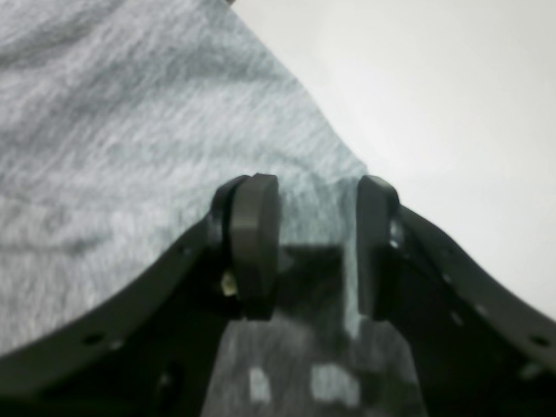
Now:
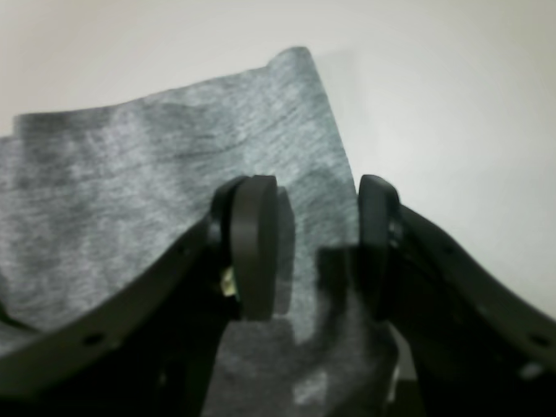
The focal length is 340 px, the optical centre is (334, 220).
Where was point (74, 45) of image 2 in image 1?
out of view
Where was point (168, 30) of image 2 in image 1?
out of view
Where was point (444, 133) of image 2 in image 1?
[335, 52]
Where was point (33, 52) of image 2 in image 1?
out of view
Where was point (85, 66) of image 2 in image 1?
out of view
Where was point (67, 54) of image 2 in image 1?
out of view
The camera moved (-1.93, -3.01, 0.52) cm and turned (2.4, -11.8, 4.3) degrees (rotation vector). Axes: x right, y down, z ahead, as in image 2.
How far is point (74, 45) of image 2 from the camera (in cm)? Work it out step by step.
Match in image 1: out of view, so can't triangulate
Estimated depth ≈ 15.9 cm
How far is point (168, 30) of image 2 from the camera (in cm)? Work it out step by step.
Match in image 1: out of view, so can't triangulate
Estimated depth ≈ 15.3 cm
